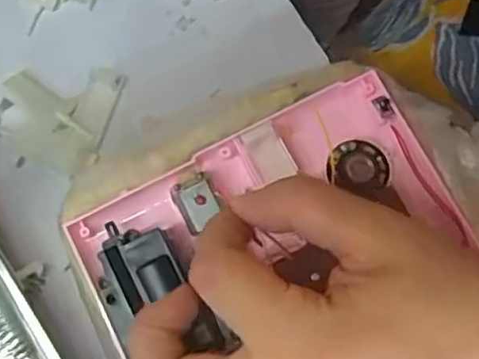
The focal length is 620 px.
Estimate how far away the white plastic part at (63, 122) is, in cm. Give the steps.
Edges: (2, 87), (124, 87)
Actual size ≈ 6.5 cm
Size in the image = 124 − 2 = 122 px
Distance from the camera = focal length × actual size / size in the image = 620 × 6.5 / 122 = 33.0 cm
